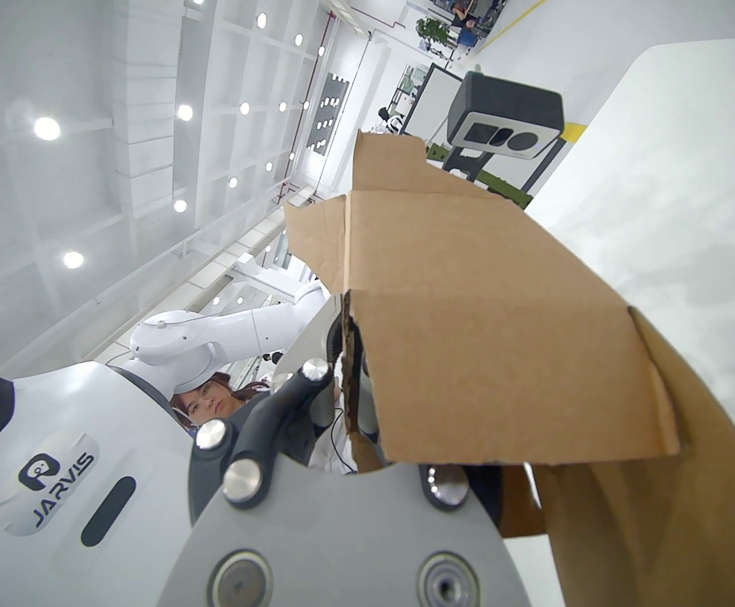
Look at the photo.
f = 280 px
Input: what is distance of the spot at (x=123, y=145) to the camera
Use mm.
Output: Around 3503 mm.
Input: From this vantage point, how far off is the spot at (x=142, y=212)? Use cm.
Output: 405.6 cm, roughly.
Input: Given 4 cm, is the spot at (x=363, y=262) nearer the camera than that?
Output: No.
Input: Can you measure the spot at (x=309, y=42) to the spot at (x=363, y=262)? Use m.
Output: Roughly 7.083 m.
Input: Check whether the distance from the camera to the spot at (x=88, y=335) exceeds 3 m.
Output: Yes.
